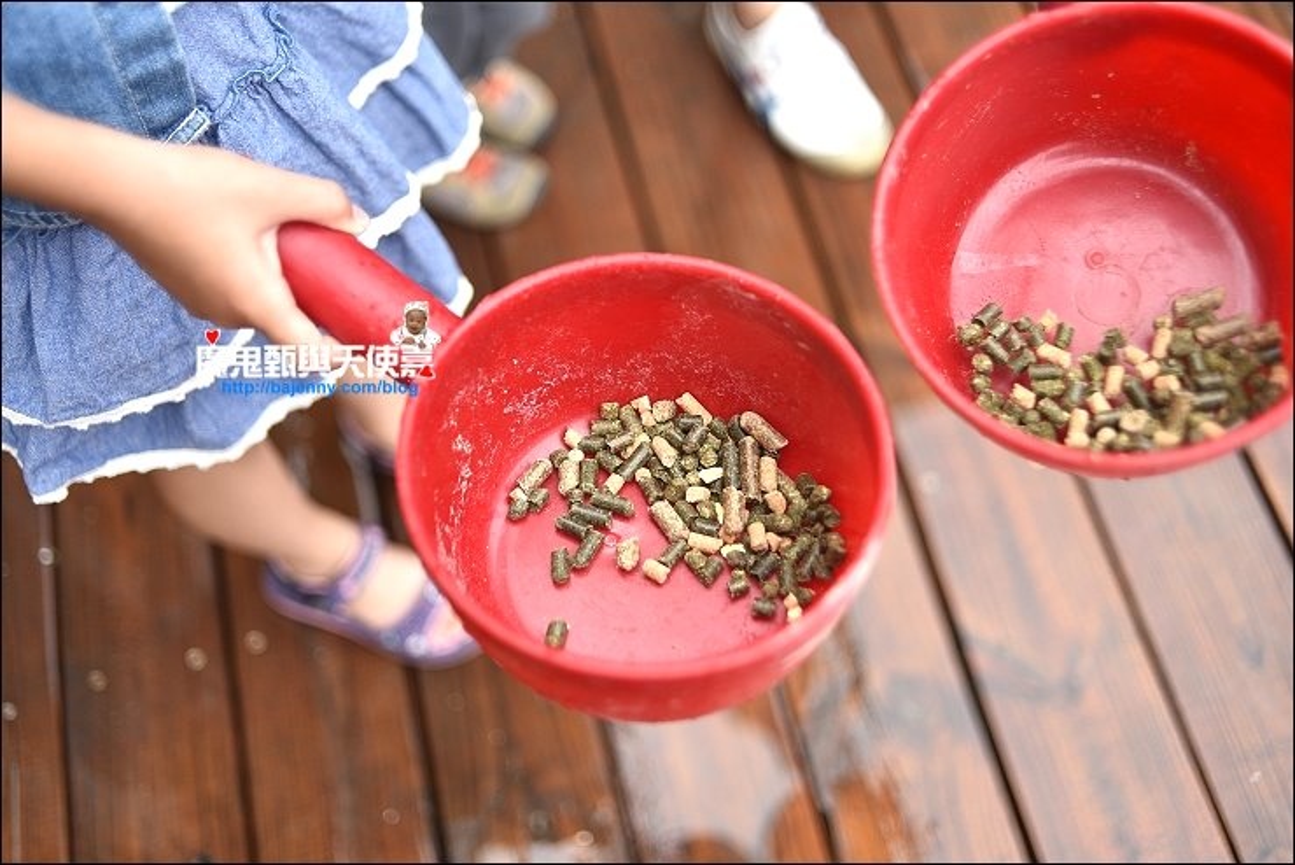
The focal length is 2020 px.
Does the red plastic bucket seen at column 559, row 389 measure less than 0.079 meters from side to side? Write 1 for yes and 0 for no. 0
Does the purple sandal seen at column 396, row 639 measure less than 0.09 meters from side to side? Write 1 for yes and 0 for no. 1
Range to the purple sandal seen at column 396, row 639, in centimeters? approx. 109.4 centimeters
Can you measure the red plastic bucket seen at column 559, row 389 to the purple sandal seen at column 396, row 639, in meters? approx. 0.282 meters
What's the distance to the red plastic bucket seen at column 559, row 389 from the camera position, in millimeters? approx. 864 millimeters
